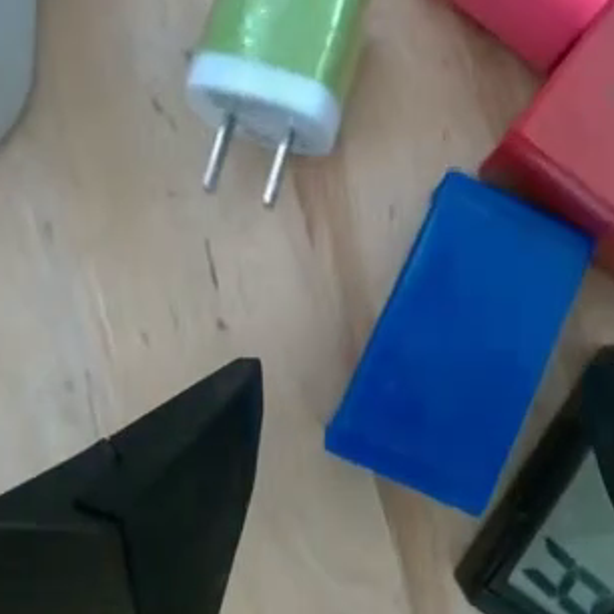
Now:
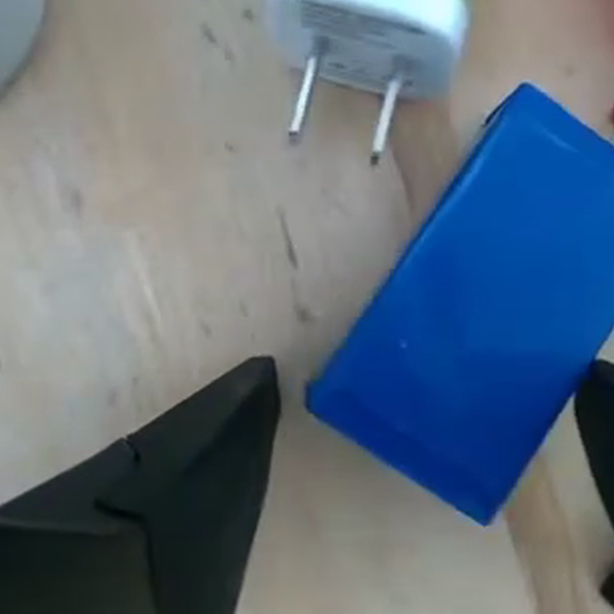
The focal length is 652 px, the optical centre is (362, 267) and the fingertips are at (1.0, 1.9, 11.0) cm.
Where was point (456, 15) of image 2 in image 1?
[325, 102]
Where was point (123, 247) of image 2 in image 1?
[83, 269]
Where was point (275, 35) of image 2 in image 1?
[197, 111]
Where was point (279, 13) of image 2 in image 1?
[195, 98]
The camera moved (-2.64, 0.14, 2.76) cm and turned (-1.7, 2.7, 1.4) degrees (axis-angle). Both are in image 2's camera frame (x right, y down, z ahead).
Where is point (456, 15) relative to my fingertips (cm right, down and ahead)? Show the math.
Same point in image 1: (325, 102)
Lens distortion: small
Without the rotation = (325, 102) rotated by (1.7, -2.7, -1.4) degrees = (289, 82)
Shift in x = 289 - 456 = -167 px
Pixels from centre = 289 - 362 = -73 px
Depth = (focal length × move right - pixels from centre × move ahead) / shift = (652 × (-2.64) - (-73) × 2.76) / (-167) = (-1721.28 - (-201.48)) / (-167) = -1519.8 / (-167) = 9.1 cm
Right of the camera = (x - centre x) × depth / focal length = (456 - 362) × 9.1 / 652 = 1.3 cm
Down from the camera = (y - centre y) × depth / focal length = (15 - 267) × 9.1 / 652 = -3.5 cm
Offset = (right, down, depth) - fingertips = (1.3, -3.5, 9.1) - (1.0, 1.9, 11.0) = (0.3, -5.4, -1.9) cm
Between the fingers? no
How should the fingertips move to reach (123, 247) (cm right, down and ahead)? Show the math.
Same point in image 1: (83, 269)
Lens distortion: small
Without the rotation = (83, 269) rotated by (1.7, -2.7, -1.4) degrees = (46, 257)
Shift in x = 46 - 123 = -77 px
Pixels from centre = 46 - 362 = -316 px
Depth = (focal length × move right - pixels from centre × move ahead) / shift = (652 × (-2.64) - (-316) × 2.76) / (-77) = (-1721.28 - (-872.16)) / (-77) = -849.12 / (-77) = 11.0 cm
Right of the camera = (x - centre x) × depth / focal length = (123 - 362) × 11.0 / 652 = -4.0 cm
Down from the camera = (y - centre y) × depth / focal length = (247 - 267) × 11.0 / 652 = -0.3 cm
Offset = (right, down, depth) - fingertips = (-4.0, -0.3, 11.0) - (1.0, 1.9, 11.0) = (-5.0, -2.2, 0.0) cm
Between the fingers? no
